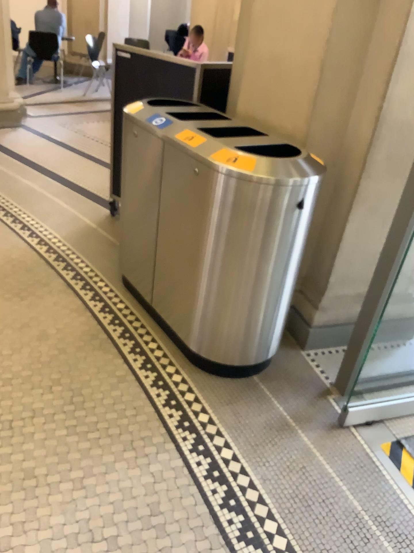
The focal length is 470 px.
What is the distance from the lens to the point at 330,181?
2238mm

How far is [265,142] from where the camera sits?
6.68 ft

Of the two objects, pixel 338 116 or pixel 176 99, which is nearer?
pixel 338 116

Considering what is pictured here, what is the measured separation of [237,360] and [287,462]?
1.60ft

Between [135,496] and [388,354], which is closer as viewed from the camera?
[135,496]

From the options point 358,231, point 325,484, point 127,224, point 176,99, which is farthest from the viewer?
point 176,99

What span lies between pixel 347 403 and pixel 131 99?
7.21ft

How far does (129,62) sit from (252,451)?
2.35 m

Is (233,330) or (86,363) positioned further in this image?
(86,363)

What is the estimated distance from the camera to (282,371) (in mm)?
2285

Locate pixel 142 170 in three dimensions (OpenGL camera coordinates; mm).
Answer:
(-311, 493, -2203)

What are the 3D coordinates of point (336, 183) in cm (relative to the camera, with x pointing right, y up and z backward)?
(61, 43, -221)

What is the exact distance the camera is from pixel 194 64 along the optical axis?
2641 millimetres

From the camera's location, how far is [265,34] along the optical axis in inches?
86.9

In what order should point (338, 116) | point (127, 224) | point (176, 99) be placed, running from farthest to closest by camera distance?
point (176, 99) → point (127, 224) → point (338, 116)

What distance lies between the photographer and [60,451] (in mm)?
1729

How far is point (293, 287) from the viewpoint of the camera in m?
2.54

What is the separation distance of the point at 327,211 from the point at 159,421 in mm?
1263

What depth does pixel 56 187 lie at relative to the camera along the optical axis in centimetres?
388

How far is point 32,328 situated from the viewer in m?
2.31

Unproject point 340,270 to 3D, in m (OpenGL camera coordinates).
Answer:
(0.66, 0.02, -2.33)

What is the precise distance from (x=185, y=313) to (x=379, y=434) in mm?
993

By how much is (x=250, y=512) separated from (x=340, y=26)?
1901mm
